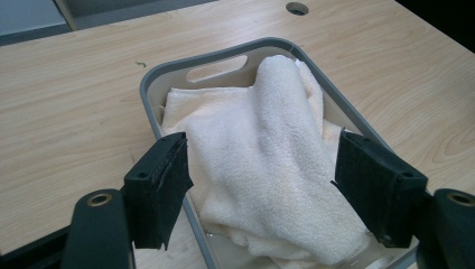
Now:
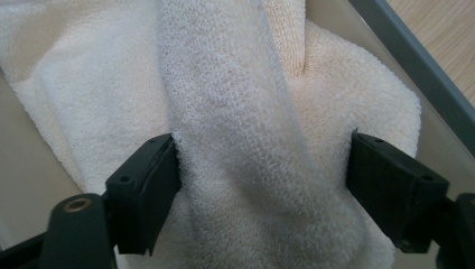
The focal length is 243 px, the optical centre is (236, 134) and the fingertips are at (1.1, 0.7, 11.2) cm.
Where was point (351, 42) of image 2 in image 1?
[343, 128]
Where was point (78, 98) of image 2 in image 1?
[211, 133]
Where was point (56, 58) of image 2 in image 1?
[196, 118]
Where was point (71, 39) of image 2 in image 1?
[201, 112]
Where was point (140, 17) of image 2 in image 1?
[241, 106]
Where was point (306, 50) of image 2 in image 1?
[323, 131]
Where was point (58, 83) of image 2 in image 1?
[200, 127]
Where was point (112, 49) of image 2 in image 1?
[227, 117]
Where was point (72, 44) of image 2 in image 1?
[202, 113]
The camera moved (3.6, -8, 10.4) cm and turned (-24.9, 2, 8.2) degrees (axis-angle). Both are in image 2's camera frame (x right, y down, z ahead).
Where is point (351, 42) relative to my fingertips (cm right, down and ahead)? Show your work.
Same point in image 1: (343, 128)
Lens distortion: small
Corrected for the turn = (343, 128) rotated by (24.9, -2, -8.2) degrees = (336, -2)
Parallax in y = -2 − 42 = -44 px
Pixels from centre = -2 − 134 = -136 px
Depth = (focal length × move down − pixels from centre × move ahead) / parallax = (243 × (-8) − (-136) × 10.4) / (-44) = (-1944 − (-1414.4)) / (-44) = -529.6 / (-44) = 12.0 cm
Right of the camera = (x − centre x) × depth / focal length = (351 − 236) × 12.0 / 243 = 5.7 cm
Down from the camera = (y − centre y) × depth / focal length = (42 − 134) × 12.0 / 243 = -4.5 cm
From the fingertips = (right, down, depth) − fingertips = (5.7, -4.5, 12.0) − (1.1, 0.7, 11.2) = (4.6, -5.2, 0.8) cm
Between the fingers? no
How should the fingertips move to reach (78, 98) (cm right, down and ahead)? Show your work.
Same point in image 1: (211, 133)
Lens distortion: small
Corrected for the turn = (211, 133) rotated by (24.9, -2, -8.2) degrees = (191, 25)
Parallax in x = 191 − 78 = 113 px
Pixels from centre = 191 − 236 = -45 px
Depth = (focal length × move right − pixels from centre × move ahead) / parallax = (243 × 3.6 − (-45) × 10.4) / 113 = (874.8 − (-468)) / 113 = 1342.8 / 113 = 11.9 cm
Right of the camera = (x − centre x) × depth / focal length = (78 − 236) × 11.9 / 243 = -7.7 cm
Down from the camera = (y − centre y) × depth / focal length = (98 − 134) × 11.9 / 243 = -1.8 cm
From the fingertips = (right, down, depth) − fingertips = (-7.7, -1.8, 11.9) − (1.1, 0.7, 11.2) = (-8.8, -2.5, 0.7) cm
Between the fingers? no
